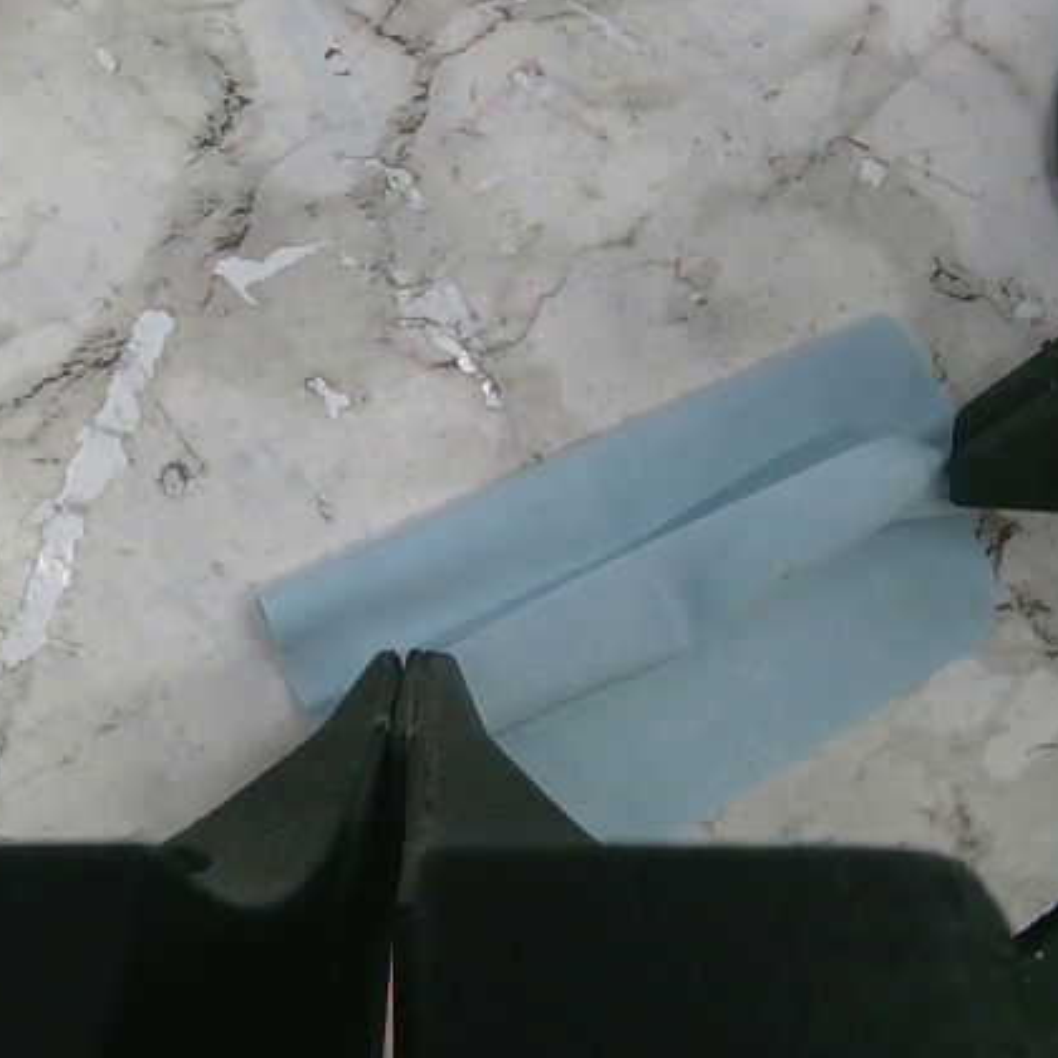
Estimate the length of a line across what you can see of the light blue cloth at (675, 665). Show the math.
Actual span: about 7.1 cm
Edges: (576, 449), (735, 794)
Span in pixels = sqrt((735 - 576)^2 + (794 - 449)^2) = 380 px
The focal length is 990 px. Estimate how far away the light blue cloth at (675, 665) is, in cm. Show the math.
Distance from the camera = focal length * actual span / span in pixels = 990 * 7.1 / 380 = 18.5 cm
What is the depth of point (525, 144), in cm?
18.7
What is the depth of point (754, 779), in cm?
18.4
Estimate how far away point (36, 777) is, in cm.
15.5
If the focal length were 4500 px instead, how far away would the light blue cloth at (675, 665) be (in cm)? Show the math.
Distance from the camera = focal length * actual span / span in pixels = 4500 * 7.1 / 380 = 84.1 cm
